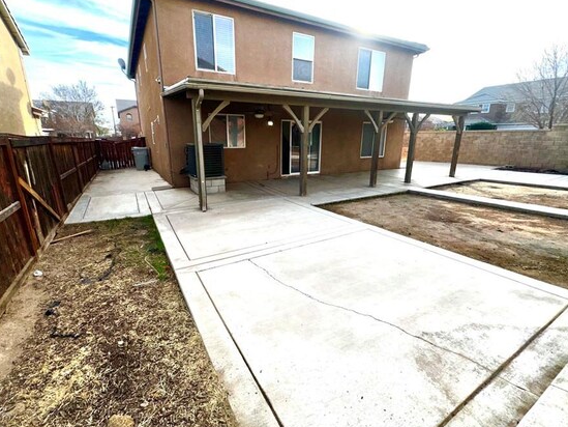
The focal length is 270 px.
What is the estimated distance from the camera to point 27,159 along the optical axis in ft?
12.1

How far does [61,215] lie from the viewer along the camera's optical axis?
5.14 metres

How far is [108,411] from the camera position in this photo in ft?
5.47

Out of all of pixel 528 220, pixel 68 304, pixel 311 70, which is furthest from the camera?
pixel 311 70

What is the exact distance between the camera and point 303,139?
688 cm

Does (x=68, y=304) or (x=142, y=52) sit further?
(x=142, y=52)

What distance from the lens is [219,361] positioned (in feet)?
6.66

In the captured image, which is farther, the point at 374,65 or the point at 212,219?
the point at 374,65

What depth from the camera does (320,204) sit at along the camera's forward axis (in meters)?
6.56

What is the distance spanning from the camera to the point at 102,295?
2.90 meters

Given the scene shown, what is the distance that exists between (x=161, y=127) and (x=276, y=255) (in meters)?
6.89

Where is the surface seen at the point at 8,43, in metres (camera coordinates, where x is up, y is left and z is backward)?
(7.78, 12.59, -11.57)

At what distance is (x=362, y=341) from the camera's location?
2.27m

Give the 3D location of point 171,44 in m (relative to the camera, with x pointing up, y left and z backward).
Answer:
(4.64, 3.11, -7.12)

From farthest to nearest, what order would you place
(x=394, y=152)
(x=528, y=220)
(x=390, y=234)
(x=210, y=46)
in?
(x=394, y=152) > (x=210, y=46) > (x=528, y=220) > (x=390, y=234)

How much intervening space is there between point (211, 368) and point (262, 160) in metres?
7.91

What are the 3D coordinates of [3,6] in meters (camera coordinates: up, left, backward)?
(8.65, 11.76, -10.56)

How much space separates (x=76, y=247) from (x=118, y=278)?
4.98 ft

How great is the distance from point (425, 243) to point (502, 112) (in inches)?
1378

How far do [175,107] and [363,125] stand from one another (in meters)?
7.68

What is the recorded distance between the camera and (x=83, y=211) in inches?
231

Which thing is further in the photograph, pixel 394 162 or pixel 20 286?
pixel 394 162

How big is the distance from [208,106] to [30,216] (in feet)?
18.7
